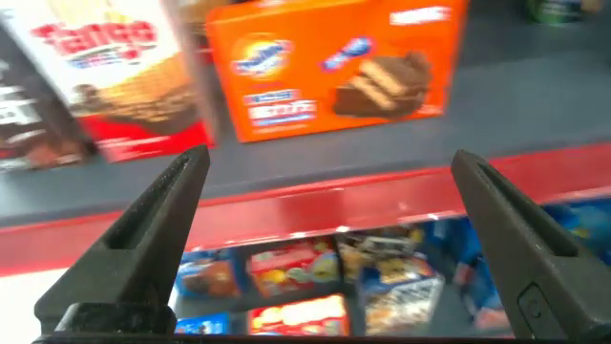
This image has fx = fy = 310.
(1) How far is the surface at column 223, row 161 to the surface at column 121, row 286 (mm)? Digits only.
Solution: 178
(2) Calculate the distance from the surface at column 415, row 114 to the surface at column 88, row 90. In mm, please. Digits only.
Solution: 240
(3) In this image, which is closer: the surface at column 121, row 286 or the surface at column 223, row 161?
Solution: surface at column 121, row 286
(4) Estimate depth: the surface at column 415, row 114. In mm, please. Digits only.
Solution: 252
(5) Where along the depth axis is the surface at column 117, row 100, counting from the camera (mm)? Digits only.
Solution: 225
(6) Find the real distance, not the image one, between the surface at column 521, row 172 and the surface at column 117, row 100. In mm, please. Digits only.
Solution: 295
